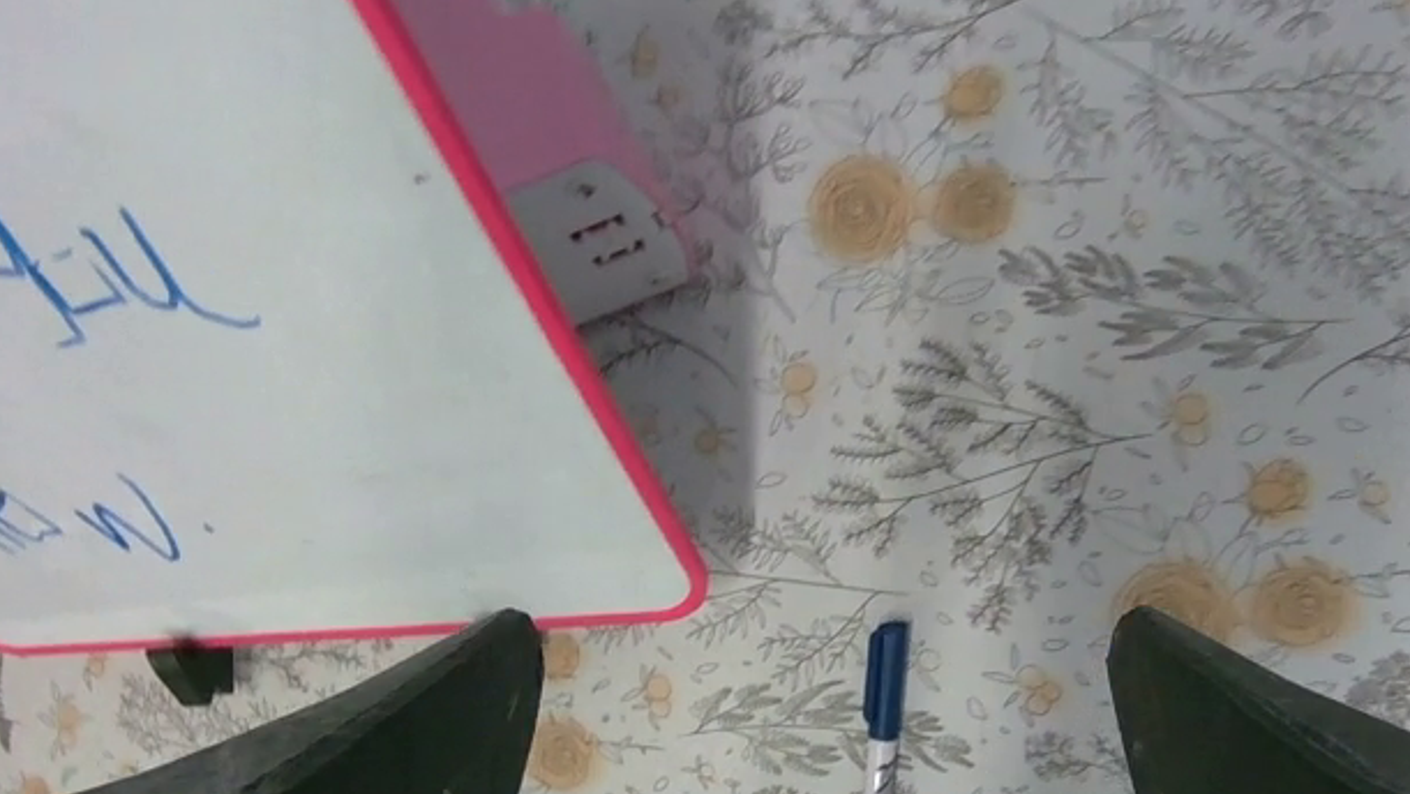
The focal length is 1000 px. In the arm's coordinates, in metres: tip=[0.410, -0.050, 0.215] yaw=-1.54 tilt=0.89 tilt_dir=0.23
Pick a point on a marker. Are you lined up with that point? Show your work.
Marker: pixel (889, 635)
Going straight down, the gripper lands at: (972, 554)
Gap right in the image ~ -0.029 m
Gap up in the image ~ -0.030 m
Image right, in the arm's axes = (cos(yaw), sin(yaw)) = (cos(-1.54), sin(-1.54)) = (0.031, -1.000)
Image up, in the arm's axes = (-sin(yaw), cos(yaw)) = (1.000, 0.031)
Move = gap right * image right + gap up * image up = -0.029 * (0.031, -1.000) + (-0.030) * (1.000, 0.031) = (-0.031, 0.028) m
Target = tip + move = (0.410, -0.050) + (-0.031, 0.028) = (0.379, -0.022) m
Length of the move = sqrt((-0.031)**2 + 0.028**2) = 0.042 m
Lined up (within 0.02 m)? 0.042 >= 0.02, so no
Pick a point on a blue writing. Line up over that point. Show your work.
Blue writing: pixel (21, 266)
Going straight down, the gripper lands at: (972, 554)
Gap right in the image ~ -0.228 m
Gap up in the image ~ 0.080 m
Image right, in the arm's axes = (cos(yaw), sin(yaw)) = (cos(-1.54), sin(-1.54)) = (0.031, -1.000)
Image up, in the arm's axes = (-sin(yaw), cos(yaw)) = (1.000, 0.031)
Move = gap right * image right + gap up * image up = -0.228 * (0.031, -1.000) + 0.080 * (1.000, 0.031) = (0.073, 0.230) m
Target = tip + move = (0.410, -0.050) + (0.073, 0.230) = (0.483, 0.180) m
Length of the move = sqrt(0.073**2 + 0.230**2) = 0.241 m
Lined up before the move (within 0.02 m)? 0.241 >= 0.02, so no
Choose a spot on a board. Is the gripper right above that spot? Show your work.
Board: pixel (238, 425)
Going straight down, the gripper lands at: (972, 554)
Gap right in the image ~ -0.206 m
Gap up in the image ~ 0.042 m
Image right, in the arm's axes = (cos(yaw), sin(yaw)) = (cos(-1.54), sin(-1.54)) = (0.031, -1.000)
Image up, in the arm's axes = (-sin(yaw), cos(yaw)) = (1.000, 0.031)
Move = gap right * image right + gap up * image up = -0.206 * (0.031, -1.000) + 0.042 * (1.000, 0.031) = (0.036, 0.207) m
Target = tip + move = (0.410, -0.050) + (0.036, 0.207) = (0.446, 0.157) m
Length of the move = sqrt(0.036**2 + 0.207**2) = 0.210 m
Lined up (within 0.02 m)? 0.210 >= 0.02, so no
